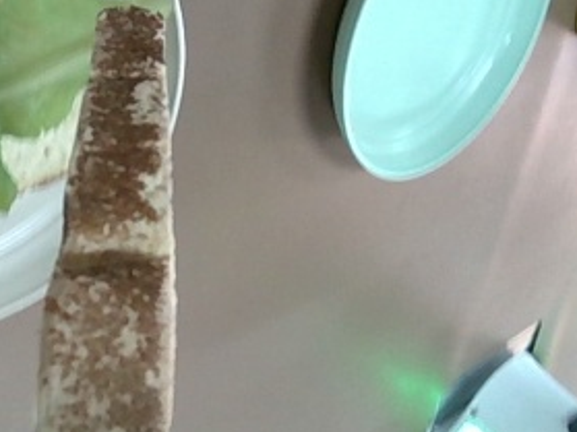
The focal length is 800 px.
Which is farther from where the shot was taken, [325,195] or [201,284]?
[325,195]

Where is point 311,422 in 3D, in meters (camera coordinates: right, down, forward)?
(0.017, 0.170, 0.680)

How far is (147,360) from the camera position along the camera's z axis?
4.47 inches

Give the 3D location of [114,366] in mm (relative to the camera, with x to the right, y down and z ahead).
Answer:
(-25, 21, 112)

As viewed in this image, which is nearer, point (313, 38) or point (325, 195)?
point (313, 38)

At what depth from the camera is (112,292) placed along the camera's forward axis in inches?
4.58

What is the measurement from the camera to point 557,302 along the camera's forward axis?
985mm

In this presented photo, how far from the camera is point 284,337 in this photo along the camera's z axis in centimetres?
58.3

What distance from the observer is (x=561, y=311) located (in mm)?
1015

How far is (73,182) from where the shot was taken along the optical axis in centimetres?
13.2

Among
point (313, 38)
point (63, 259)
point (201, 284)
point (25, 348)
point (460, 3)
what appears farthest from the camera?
point (460, 3)

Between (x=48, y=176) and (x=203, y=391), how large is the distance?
0.24 metres

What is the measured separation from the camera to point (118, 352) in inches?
4.45

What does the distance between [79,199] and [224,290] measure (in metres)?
0.38

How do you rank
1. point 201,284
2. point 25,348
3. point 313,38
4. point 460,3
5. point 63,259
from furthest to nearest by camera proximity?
1. point 460,3
2. point 201,284
3. point 313,38
4. point 25,348
5. point 63,259

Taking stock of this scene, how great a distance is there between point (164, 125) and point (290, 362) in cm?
47.6

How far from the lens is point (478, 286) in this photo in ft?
2.60

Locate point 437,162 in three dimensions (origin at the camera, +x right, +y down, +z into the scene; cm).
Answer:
(9.8, -3.7, 55.7)

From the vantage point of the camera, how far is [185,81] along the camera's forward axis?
0.40 m

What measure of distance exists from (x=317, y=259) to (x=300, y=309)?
0.133ft

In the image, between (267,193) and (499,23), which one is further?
(499,23)

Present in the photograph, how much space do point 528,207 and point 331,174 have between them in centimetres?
32.3

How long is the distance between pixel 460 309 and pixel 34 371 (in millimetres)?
473
